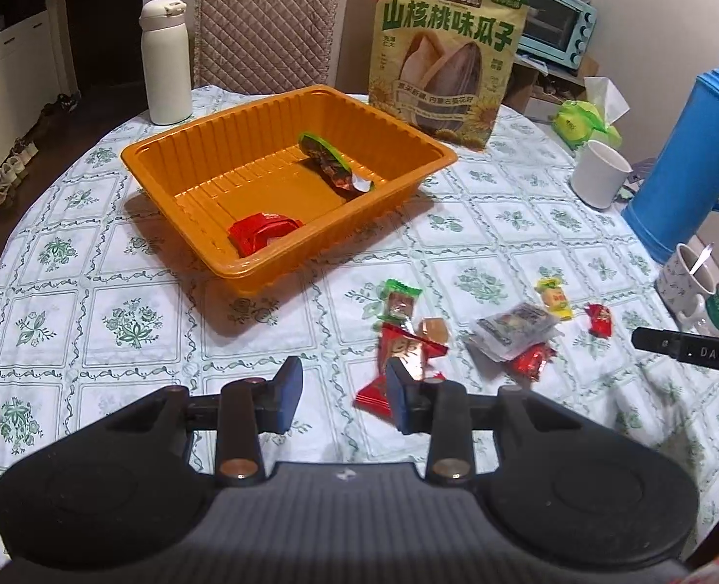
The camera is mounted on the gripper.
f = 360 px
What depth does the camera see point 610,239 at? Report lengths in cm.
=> ~42.3 centimeters
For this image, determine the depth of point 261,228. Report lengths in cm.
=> ~28.8 centimeters
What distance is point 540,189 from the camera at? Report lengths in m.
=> ~0.467 meters
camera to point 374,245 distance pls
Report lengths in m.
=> ~0.336 meters
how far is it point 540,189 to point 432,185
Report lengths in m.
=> ~0.183 meters
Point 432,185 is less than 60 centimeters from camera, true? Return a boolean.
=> true
